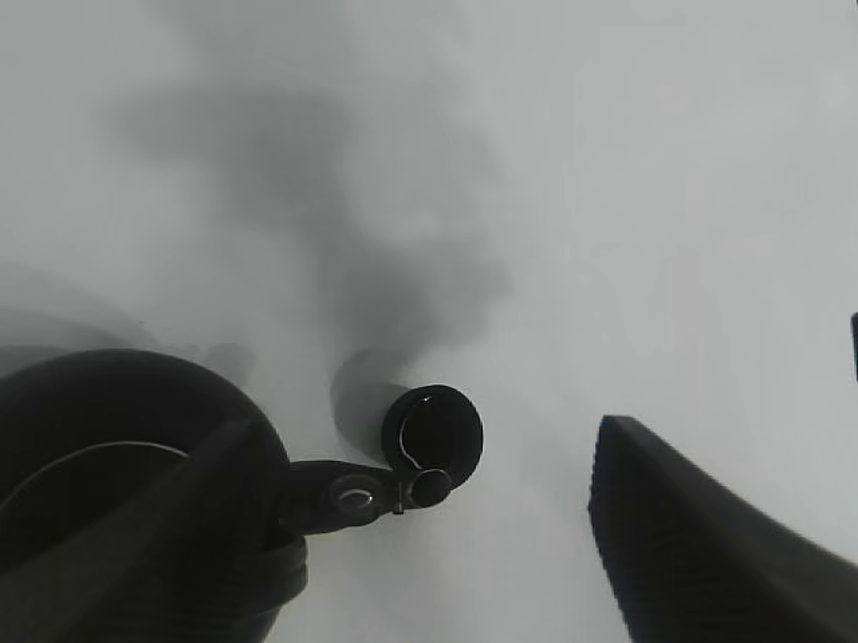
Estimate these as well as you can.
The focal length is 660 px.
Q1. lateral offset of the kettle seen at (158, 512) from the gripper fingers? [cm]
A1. I'd say 3.4 centimeters to the left.

